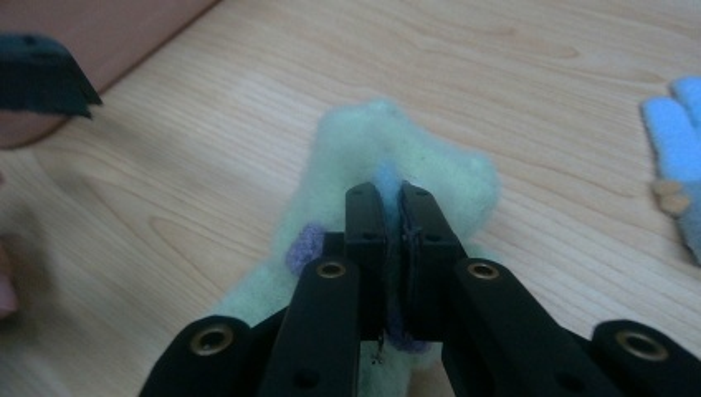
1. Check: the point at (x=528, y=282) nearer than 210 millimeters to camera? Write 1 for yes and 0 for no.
1
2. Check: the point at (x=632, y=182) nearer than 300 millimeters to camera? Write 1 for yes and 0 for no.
1
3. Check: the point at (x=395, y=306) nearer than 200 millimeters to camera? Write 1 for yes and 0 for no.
1
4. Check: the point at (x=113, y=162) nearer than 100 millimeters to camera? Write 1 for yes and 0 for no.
0
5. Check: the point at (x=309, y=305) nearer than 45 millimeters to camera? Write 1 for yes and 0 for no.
0
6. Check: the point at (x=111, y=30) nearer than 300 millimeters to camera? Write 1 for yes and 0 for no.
1
